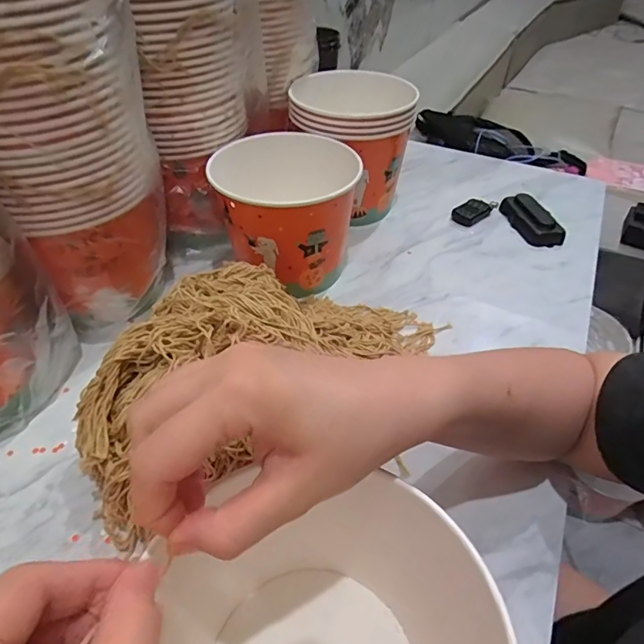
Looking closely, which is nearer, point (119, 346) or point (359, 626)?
point (359, 626)

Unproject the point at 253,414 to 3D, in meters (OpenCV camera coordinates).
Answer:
(-0.027, 0.036, 0.177)

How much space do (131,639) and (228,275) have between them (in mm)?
305

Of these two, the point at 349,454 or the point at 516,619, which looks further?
the point at 516,619

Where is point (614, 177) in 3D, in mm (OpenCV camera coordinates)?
(643, -317, 1004)

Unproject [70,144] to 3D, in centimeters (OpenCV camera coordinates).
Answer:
(-19.8, -13.9, 35.9)

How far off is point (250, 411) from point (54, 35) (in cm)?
30.9

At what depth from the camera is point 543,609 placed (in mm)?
313

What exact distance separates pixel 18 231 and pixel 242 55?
0.936 ft

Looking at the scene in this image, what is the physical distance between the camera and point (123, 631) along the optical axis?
14.5 centimetres

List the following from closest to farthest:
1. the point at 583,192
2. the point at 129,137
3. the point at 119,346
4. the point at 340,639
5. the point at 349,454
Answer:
the point at 349,454, the point at 340,639, the point at 119,346, the point at 129,137, the point at 583,192

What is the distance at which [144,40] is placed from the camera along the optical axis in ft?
1.362

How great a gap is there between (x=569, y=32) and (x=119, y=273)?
2.539 meters

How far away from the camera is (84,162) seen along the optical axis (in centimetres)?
37.3

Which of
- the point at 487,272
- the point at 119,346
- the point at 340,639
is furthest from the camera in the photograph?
the point at 487,272

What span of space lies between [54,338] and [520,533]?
16.51 inches

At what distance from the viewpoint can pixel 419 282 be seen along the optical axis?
0.553m

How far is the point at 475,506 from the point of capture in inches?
14.14

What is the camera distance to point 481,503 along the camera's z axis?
36.1 cm

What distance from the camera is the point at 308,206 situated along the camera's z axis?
435 mm

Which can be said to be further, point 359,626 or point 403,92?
point 403,92

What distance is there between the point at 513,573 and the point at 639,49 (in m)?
2.689

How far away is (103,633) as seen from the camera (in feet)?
0.469
